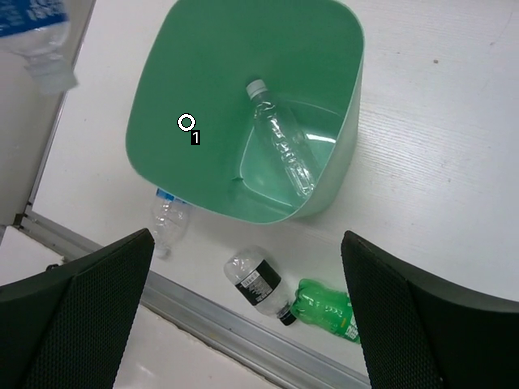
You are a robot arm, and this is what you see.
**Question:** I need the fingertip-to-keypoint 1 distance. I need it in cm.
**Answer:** 28.2 cm

